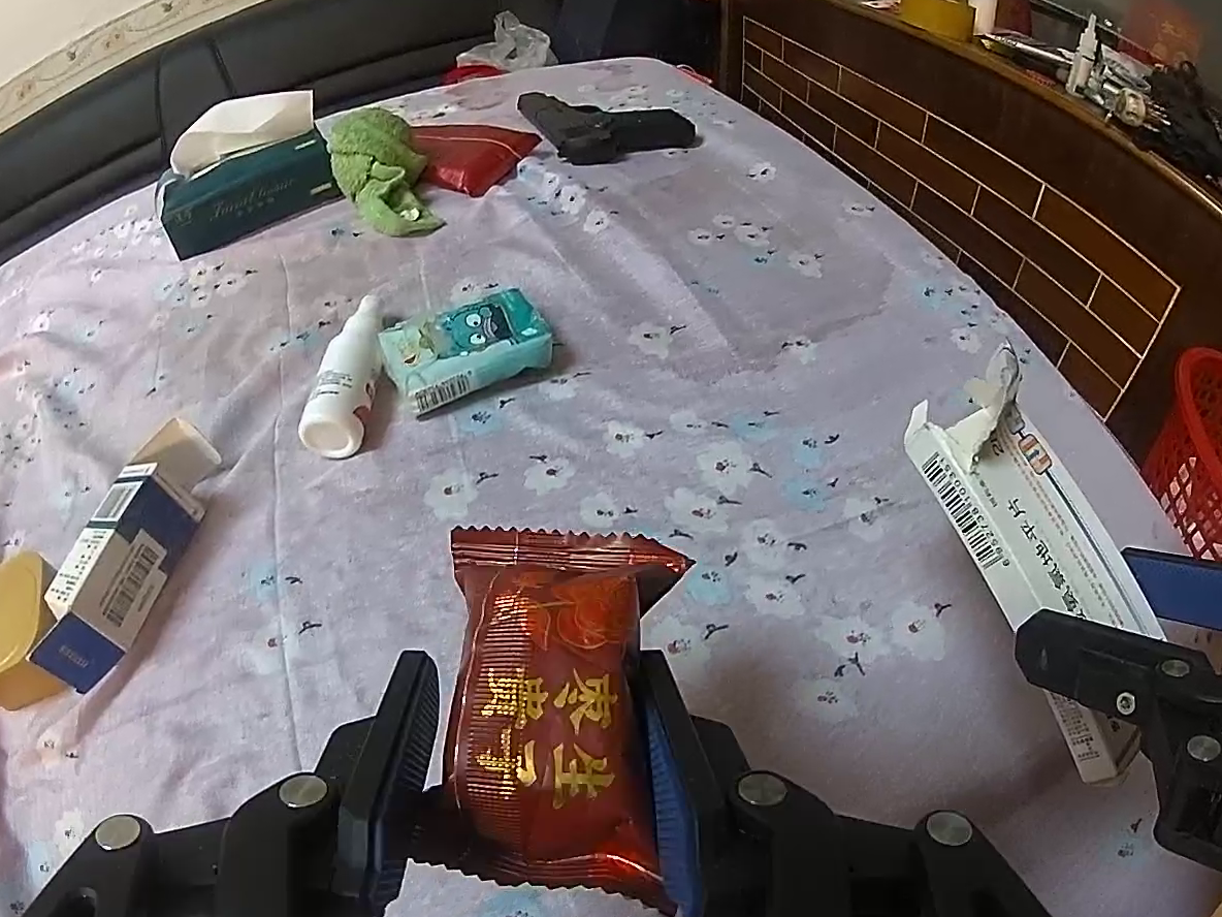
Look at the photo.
Operator: Which way, right or left, should the white bottle be shifted to be centred horizontally in the image?
Robot: Right.
Operator: hey, quick one: if someone slid the black holster over to the red snack packet, would it be getting closer to the camera or farther from it?
Robot: Closer.
Operator: What horizontal direction, left or right, takes the green tissue box at 249,193 to the red snack packet in this picture?
Robot: Right.
Operator: Which way does the yellow lid have to go in the picture to reach the green cloth at 383,162? Up or down?
Robot: Up.
Operator: Determine if the black holster sits right or left of the blue-white box at 123,550 in the picture.
Robot: Right.
Operator: Someone wants to drag the yellow lid to the red snack packet. Do they drag it right or left in the picture?
Robot: Right.
